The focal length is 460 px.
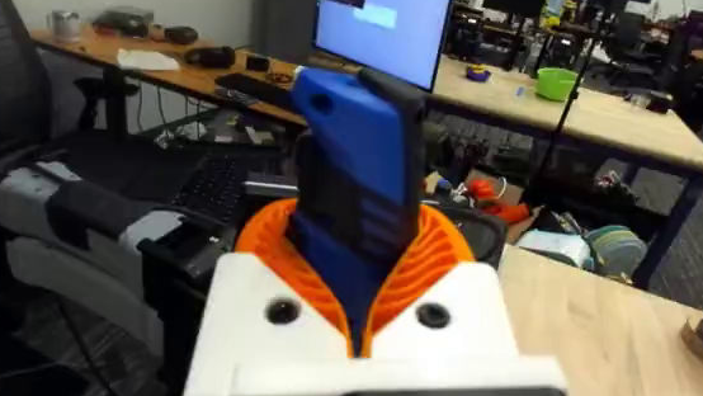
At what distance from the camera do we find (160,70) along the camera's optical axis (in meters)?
1.66

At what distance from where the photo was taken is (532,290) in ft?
2.50

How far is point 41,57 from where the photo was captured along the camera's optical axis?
71.27 inches

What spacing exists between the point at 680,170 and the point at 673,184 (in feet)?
6.71

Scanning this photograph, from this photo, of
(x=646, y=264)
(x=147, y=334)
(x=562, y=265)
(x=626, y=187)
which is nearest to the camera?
(x=147, y=334)

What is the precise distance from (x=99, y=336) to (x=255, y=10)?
265.1 centimetres

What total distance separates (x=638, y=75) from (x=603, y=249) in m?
5.43

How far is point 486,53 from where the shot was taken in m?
4.25

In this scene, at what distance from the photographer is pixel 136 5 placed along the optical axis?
2357mm

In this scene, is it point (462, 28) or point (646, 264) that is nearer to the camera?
point (646, 264)

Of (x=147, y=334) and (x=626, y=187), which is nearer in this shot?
(x=147, y=334)

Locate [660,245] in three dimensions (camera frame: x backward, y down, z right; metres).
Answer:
(-2.068, 0.208, 1.353)

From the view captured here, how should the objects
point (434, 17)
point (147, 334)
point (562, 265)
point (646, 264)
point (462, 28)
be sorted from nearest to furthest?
point (147, 334), point (562, 265), point (434, 17), point (646, 264), point (462, 28)

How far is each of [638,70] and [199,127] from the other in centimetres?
508.1

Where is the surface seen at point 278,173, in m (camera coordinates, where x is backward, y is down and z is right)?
(-0.937, -0.051, -0.148)

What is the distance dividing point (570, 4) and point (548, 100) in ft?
10.74

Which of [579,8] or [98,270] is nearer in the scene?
[98,270]

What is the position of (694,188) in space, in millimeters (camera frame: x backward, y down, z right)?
(-1966, -41, 1433)

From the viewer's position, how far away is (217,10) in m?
3.01

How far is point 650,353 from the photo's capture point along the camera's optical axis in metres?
0.68

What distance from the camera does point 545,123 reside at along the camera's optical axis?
2.07 metres

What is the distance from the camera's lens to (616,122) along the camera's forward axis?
2.26 meters

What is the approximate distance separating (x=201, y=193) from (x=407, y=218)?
0.73m
